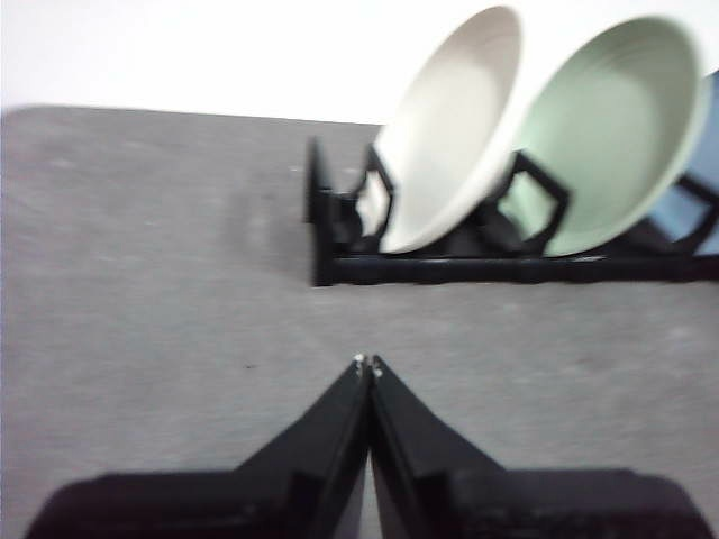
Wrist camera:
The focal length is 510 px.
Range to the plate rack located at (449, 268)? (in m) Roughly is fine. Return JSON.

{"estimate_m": 0.40}

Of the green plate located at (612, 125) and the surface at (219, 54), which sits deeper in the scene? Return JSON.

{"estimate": "surface at (219, 54)"}

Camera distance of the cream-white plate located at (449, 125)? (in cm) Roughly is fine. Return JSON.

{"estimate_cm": 41}

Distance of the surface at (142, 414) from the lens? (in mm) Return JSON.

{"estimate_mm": 265}

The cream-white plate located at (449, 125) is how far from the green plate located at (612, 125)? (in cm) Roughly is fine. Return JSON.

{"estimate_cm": 13}

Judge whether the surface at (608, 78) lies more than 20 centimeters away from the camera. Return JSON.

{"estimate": true}

